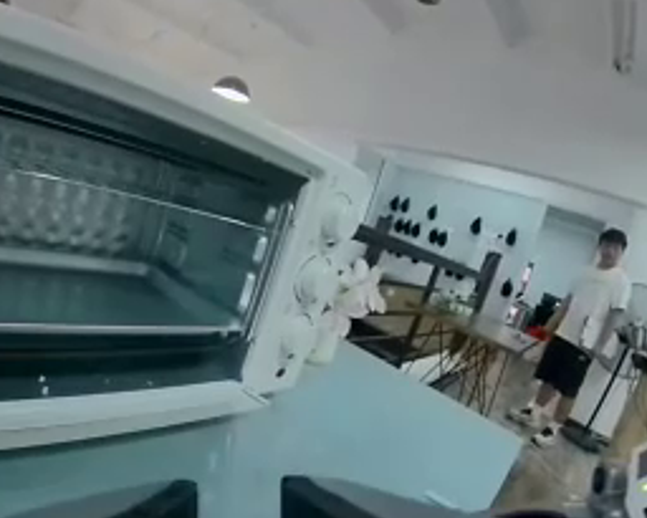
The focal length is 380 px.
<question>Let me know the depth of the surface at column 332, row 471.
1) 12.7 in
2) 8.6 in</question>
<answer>1</answer>
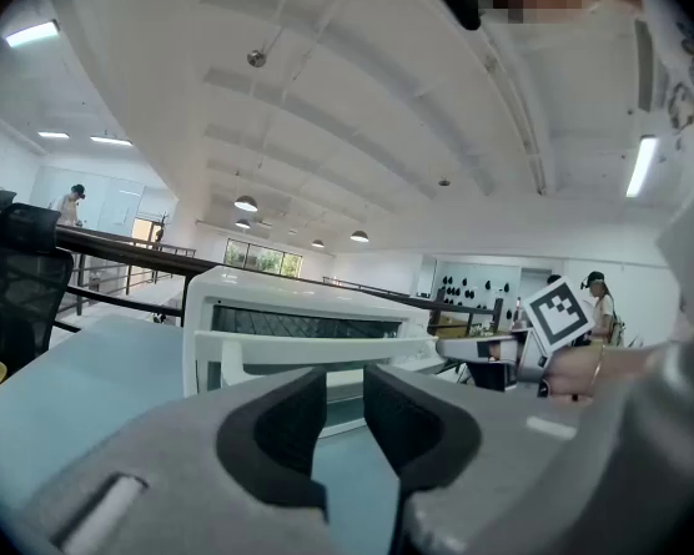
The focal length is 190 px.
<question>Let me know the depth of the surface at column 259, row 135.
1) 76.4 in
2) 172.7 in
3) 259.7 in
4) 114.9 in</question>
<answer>4</answer>
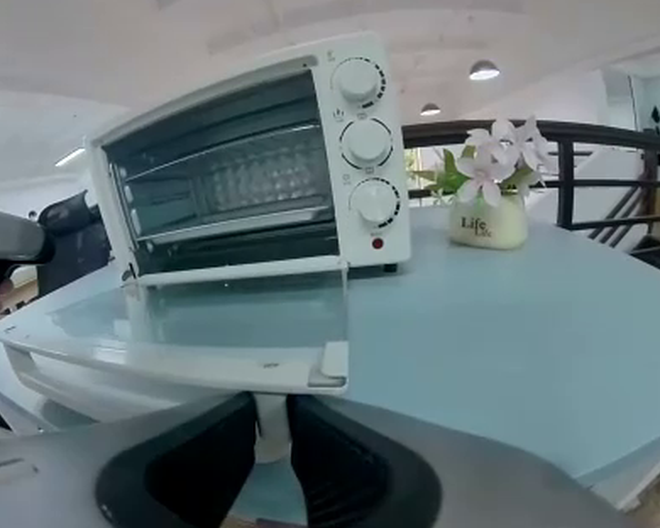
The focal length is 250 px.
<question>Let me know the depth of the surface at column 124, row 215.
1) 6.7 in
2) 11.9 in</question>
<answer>2</answer>
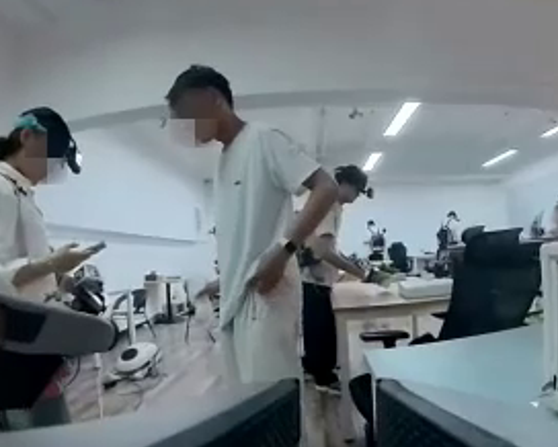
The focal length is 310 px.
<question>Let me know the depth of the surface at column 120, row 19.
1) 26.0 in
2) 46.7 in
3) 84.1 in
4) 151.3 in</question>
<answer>3</answer>
